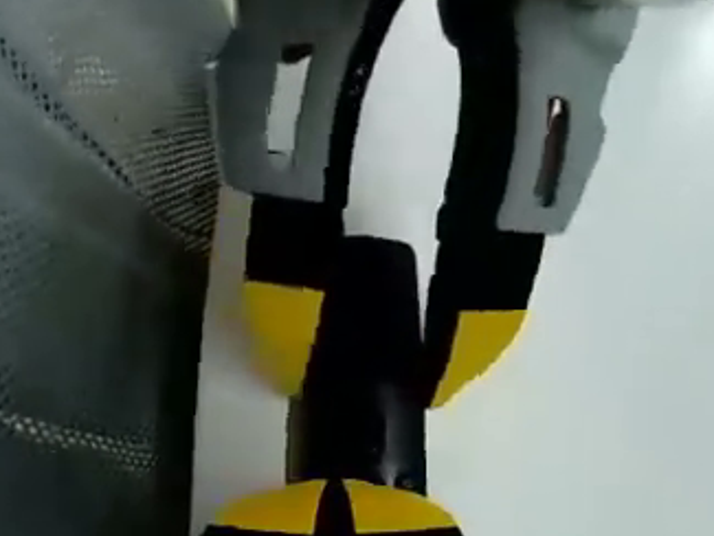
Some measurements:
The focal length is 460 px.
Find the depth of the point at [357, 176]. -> 193 mm
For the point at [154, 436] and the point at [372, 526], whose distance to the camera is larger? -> the point at [154, 436]
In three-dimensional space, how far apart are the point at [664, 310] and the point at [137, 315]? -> 239 mm
